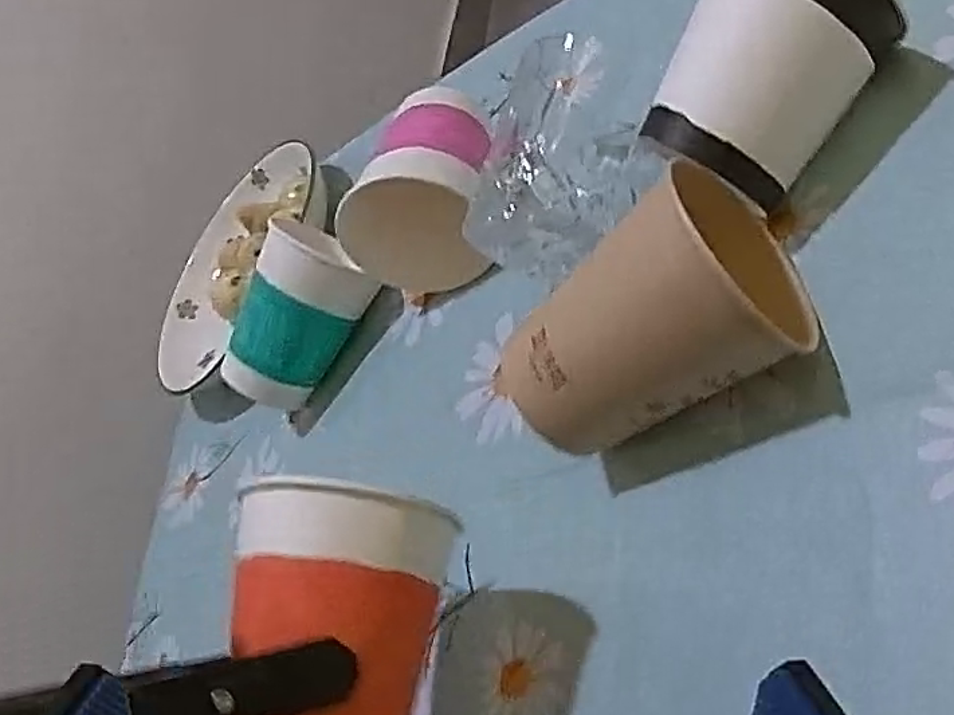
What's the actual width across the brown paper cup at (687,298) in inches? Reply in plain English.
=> Somewhere near 2.2 inches.
